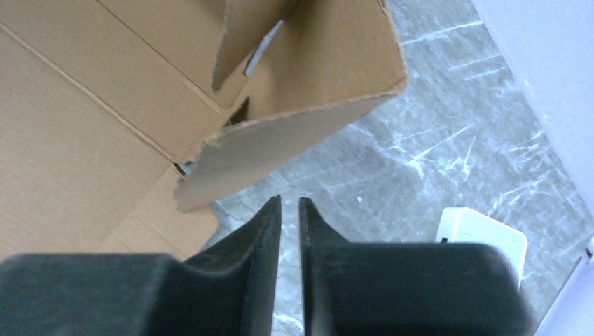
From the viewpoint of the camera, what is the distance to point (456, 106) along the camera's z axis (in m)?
0.341

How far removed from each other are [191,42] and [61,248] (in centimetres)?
17.9

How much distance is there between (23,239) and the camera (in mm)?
198

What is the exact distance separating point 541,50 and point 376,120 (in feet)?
0.738

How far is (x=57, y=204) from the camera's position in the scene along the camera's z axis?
205mm

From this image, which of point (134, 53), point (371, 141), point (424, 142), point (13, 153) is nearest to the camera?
point (13, 153)

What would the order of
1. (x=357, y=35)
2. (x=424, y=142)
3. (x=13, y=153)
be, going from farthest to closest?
(x=424, y=142)
(x=13, y=153)
(x=357, y=35)

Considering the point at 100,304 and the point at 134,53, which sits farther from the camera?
the point at 134,53

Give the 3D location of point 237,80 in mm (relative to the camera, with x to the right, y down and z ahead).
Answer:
(-55, -73, 255)

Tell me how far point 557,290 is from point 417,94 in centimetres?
30.8

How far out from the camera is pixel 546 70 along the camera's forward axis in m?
0.356

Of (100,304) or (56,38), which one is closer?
(100,304)

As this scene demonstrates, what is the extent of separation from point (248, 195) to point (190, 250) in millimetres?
61

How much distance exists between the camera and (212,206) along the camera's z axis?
0.243 meters

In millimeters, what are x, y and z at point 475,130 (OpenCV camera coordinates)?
(199, -42, 348)

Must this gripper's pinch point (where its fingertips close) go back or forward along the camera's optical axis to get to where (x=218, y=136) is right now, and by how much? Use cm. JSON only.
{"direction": "back", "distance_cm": 7.3}

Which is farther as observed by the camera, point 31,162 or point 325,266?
point 31,162

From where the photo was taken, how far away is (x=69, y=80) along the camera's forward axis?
0.213m

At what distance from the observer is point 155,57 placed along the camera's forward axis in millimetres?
236

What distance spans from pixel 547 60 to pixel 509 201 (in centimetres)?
16.9

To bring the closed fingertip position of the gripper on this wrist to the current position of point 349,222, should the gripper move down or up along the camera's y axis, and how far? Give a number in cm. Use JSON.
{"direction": "down", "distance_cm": 3.3}

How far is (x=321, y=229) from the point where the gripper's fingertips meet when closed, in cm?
5.2

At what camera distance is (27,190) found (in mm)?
200

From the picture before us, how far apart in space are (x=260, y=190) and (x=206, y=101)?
8.5 cm

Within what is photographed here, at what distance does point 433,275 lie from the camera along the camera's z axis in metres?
0.032

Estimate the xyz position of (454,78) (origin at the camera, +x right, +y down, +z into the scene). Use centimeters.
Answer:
(17.3, -10.0, 34.4)

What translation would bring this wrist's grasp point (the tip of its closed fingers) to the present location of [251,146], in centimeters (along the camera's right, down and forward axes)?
(-1.1, -2.5, -5.2)
